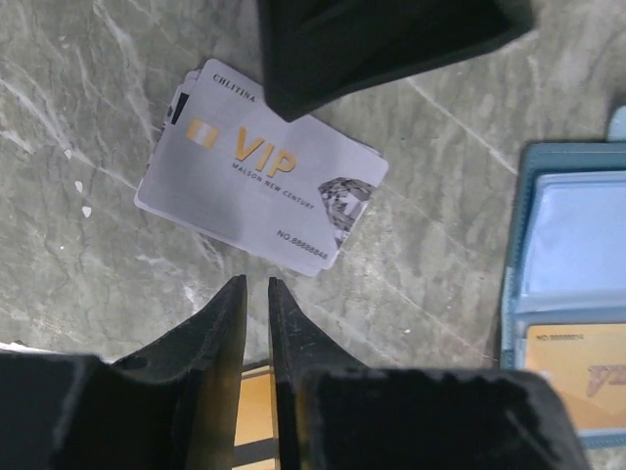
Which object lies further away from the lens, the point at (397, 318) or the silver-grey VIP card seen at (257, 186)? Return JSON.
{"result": "point at (397, 318)"}
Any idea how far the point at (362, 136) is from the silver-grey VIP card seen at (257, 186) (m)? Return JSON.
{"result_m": 0.050}
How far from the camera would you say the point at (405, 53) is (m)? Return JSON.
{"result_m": 0.107}
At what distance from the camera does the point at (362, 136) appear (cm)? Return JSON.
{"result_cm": 18.3}
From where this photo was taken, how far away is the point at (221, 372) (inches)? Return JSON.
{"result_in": 3.3}
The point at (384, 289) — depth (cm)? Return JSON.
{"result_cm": 20.5}
